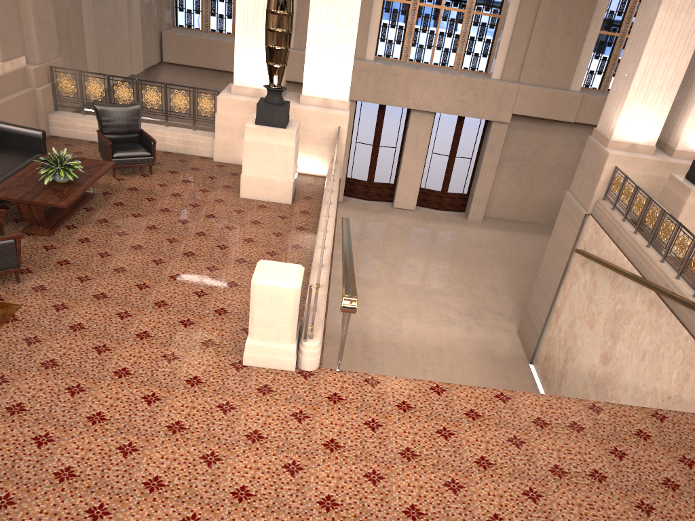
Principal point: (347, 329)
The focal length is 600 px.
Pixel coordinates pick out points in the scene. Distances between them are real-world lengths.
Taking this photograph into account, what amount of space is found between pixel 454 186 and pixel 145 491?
1446cm

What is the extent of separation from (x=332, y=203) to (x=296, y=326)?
10.7ft

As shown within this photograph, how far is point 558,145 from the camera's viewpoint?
1614 cm

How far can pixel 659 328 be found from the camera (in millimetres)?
7148

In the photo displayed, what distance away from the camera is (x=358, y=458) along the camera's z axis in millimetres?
4301

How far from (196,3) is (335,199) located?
10.1 metres

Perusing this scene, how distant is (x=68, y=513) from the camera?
3601 mm

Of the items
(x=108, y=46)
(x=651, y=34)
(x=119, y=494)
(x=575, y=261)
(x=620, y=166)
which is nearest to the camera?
(x=119, y=494)

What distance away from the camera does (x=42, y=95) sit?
28.9 ft

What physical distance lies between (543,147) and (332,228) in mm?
11299

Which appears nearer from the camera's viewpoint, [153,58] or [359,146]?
[153,58]

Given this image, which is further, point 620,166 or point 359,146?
point 359,146

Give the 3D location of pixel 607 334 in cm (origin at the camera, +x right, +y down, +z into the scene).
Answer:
(365, 7, 841)

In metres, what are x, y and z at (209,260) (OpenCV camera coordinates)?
(-1.50, -0.75, 6.51)

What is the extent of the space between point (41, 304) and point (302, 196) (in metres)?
4.07

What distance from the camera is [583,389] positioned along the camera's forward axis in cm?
893

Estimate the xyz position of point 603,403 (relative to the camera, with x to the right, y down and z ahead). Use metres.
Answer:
(2.25, 0.66, 5.26)

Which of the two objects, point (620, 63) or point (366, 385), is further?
point (620, 63)

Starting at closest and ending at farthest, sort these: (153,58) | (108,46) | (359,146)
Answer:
(108,46)
(153,58)
(359,146)

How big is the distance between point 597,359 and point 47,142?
8.70m

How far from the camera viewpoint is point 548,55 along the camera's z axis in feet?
48.1

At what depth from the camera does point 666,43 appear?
842 cm

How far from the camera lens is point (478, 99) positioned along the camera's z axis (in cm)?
1493
